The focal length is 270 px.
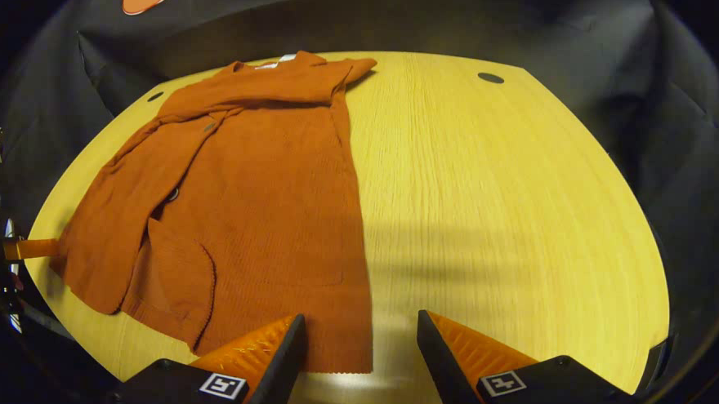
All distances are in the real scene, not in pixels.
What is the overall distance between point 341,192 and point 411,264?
9.2 cm

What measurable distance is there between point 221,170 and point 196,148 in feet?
0.23

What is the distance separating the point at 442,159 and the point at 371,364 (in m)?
0.21

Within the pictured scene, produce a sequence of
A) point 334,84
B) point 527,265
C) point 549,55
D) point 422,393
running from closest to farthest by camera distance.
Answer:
1. point 422,393
2. point 527,265
3. point 334,84
4. point 549,55

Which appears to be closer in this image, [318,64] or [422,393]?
[422,393]

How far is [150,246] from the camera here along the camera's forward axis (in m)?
0.18

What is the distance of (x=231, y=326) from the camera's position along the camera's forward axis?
145 millimetres

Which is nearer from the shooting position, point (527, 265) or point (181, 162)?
point (527, 265)

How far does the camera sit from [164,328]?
0.452ft

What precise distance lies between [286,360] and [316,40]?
26.31 inches

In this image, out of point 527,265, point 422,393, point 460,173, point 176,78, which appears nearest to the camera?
point 422,393

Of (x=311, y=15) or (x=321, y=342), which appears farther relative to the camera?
(x=311, y=15)

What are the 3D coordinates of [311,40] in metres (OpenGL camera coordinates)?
(-0.116, 0.440, -0.507)

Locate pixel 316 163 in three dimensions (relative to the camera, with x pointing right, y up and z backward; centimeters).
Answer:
(-4.1, 4.2, -24.6)

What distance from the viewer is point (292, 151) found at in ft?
0.85

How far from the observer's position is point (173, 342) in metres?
0.13

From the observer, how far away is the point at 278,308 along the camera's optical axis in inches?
6.17

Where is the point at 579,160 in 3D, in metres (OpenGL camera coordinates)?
(0.287, 0.064, -0.247)

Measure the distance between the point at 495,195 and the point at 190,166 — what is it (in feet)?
1.05

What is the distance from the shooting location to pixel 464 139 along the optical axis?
0.889 feet

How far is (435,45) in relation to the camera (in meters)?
0.49

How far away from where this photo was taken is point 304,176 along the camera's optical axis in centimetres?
23.5

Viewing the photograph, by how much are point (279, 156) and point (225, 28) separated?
538 millimetres
